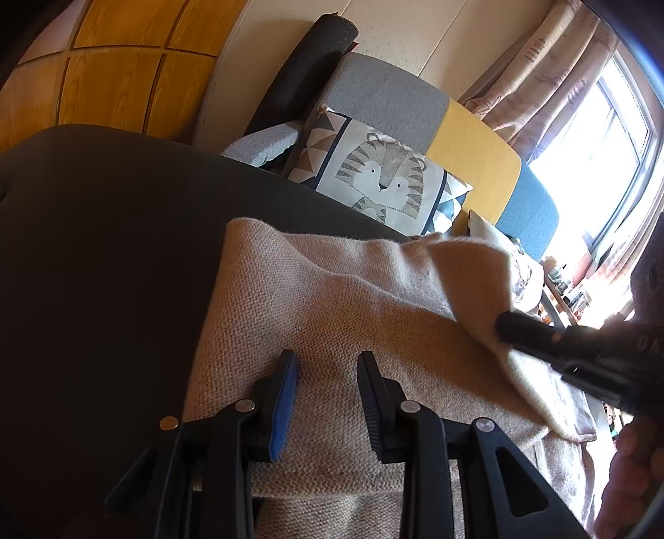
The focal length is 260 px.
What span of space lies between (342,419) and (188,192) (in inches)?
8.84

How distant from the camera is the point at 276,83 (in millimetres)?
640

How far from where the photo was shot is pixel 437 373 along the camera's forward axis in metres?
0.147

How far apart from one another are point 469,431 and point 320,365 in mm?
76

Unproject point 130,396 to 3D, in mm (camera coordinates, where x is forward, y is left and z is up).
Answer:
(85, 91, -49)

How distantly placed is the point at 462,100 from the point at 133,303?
3.965 feet

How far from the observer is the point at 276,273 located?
0.142 metres

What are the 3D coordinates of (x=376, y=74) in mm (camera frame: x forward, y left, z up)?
(579, -158, 682)

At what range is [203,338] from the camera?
0.105 meters

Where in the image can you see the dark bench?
(104, 249)

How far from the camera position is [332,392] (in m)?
0.114

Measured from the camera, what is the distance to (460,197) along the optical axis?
26.38 inches

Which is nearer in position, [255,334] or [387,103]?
[255,334]

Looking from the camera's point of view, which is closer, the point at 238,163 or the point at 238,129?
the point at 238,163

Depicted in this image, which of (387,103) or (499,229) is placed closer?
(387,103)

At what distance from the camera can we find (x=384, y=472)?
0.089 metres

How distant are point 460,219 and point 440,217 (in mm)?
152

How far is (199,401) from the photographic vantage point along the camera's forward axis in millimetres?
84
